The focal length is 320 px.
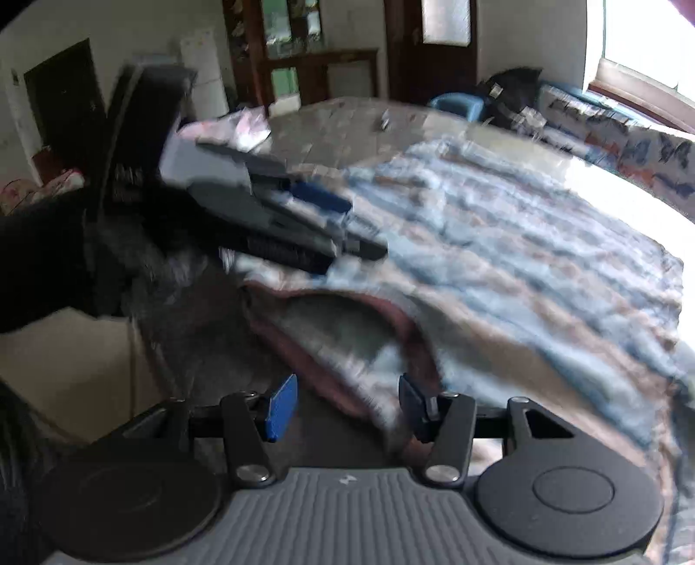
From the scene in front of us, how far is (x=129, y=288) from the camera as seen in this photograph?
0.569 ft

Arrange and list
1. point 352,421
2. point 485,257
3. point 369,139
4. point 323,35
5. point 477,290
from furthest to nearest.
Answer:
point 323,35 > point 369,139 > point 485,257 > point 477,290 > point 352,421

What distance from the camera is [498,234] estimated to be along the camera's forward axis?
286mm

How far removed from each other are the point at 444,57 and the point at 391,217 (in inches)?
101.94

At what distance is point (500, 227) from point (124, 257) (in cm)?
32.1

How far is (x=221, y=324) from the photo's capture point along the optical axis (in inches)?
9.16

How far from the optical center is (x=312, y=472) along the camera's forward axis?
57 mm

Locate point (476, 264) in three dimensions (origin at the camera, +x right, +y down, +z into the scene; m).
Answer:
(0.108, -0.030, 0.255)

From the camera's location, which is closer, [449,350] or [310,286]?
[449,350]

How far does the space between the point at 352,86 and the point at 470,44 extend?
1.343 metres

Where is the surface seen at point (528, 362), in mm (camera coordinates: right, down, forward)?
(116, 40, 180)

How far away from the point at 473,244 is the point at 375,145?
0.965 ft

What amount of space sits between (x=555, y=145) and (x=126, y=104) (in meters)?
1.826

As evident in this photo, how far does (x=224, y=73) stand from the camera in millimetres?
3657

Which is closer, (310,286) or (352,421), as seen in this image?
(352,421)

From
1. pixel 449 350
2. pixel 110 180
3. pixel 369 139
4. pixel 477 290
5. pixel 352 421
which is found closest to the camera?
pixel 110 180

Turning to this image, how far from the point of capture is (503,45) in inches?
56.62

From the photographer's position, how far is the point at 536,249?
265mm

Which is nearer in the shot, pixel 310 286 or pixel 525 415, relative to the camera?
pixel 525 415

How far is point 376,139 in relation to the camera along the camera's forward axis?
1.636 feet

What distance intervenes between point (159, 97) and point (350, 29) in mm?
3222

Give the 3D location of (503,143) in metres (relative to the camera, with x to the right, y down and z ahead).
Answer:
(0.286, -0.288, 0.490)

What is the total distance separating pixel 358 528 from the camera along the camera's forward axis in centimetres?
4.2
